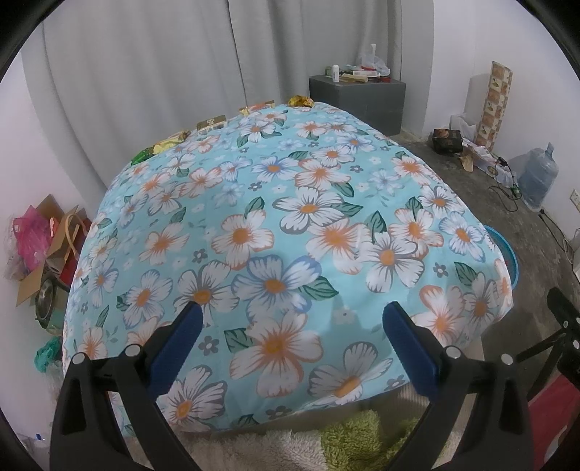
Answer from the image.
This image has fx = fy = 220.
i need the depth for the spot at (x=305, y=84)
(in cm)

105.0

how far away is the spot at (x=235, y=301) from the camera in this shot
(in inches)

7.4

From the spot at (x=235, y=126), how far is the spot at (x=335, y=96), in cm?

86.7

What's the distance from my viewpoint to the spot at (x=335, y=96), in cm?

100.8

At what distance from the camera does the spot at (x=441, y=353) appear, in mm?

62

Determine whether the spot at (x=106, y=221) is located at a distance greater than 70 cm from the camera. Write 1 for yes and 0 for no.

0

